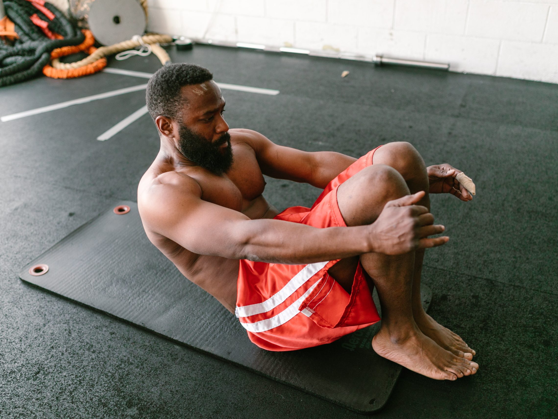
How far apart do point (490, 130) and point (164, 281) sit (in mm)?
2554

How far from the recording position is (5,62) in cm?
469

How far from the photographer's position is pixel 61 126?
374cm

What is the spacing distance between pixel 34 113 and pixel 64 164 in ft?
3.66

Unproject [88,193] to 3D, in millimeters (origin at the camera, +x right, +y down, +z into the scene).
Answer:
(-1131, -95, 2840)

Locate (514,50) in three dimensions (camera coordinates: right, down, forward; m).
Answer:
(2.10, -1.42, 4.24)

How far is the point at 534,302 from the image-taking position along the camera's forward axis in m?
1.86

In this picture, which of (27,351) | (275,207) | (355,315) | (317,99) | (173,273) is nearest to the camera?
(355,315)

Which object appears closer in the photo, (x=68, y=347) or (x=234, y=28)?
(x=68, y=347)

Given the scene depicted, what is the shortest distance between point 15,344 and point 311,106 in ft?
9.22

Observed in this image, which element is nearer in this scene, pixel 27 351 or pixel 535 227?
pixel 27 351

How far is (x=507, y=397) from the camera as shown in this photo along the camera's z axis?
1485 millimetres

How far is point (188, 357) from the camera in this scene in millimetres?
1723

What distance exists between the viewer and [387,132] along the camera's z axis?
3409mm

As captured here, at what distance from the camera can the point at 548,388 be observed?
4.94 ft

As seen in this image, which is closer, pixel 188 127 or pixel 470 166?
pixel 188 127

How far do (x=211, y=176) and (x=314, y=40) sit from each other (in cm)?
392

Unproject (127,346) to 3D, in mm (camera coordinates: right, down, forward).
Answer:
(-566, 512, 1783)

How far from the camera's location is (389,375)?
1.56 meters

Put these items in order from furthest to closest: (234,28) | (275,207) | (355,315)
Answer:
(234,28)
(275,207)
(355,315)

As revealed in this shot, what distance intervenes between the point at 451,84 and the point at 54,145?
334cm

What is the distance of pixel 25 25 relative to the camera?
489 centimetres

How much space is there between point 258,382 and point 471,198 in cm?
93
